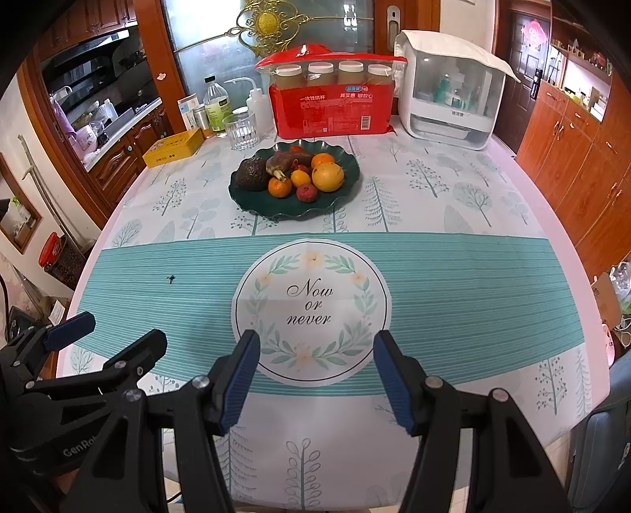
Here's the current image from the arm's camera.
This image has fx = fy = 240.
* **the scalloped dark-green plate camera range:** 15.0 in
